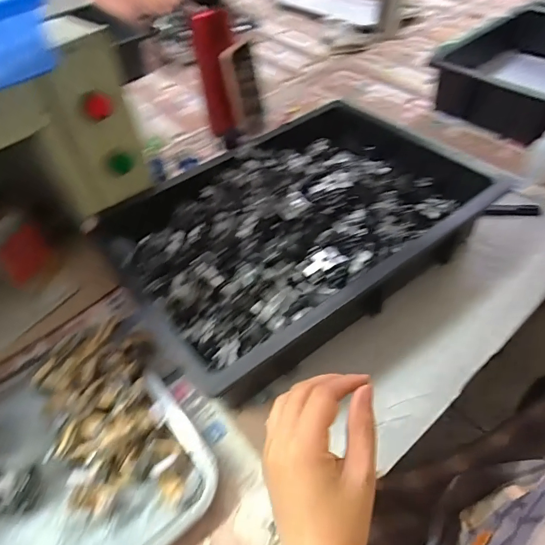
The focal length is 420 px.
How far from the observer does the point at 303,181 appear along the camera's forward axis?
21.72 inches

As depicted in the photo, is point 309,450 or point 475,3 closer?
point 309,450

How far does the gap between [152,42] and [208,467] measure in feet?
3.054

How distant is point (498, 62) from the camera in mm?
827

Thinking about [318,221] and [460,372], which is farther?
[318,221]

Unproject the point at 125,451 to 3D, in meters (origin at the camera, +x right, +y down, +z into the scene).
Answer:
(-0.140, 0.171, 0.392)

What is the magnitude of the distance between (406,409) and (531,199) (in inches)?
14.93

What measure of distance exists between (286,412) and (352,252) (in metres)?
0.282

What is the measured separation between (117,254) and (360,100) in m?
0.586

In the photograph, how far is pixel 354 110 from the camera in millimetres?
645

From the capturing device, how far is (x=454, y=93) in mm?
758

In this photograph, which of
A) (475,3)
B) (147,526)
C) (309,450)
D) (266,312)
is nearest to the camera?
(309,450)

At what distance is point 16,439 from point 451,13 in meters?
1.307

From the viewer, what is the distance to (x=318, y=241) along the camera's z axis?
1.648 ft

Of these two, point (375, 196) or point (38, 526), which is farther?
point (375, 196)

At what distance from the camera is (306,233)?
20.33 inches

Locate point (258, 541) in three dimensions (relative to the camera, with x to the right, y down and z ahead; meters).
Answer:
(-0.012, 0.234, 0.359)

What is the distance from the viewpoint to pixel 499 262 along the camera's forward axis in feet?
1.800

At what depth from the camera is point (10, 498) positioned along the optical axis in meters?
0.368

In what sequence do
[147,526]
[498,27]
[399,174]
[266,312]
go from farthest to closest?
1. [498,27]
2. [399,174]
3. [266,312]
4. [147,526]

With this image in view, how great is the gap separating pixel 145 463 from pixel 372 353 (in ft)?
0.851

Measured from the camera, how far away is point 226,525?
1.186 feet

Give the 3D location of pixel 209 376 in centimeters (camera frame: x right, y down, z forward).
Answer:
(-5.6, 9.3, 36.8)
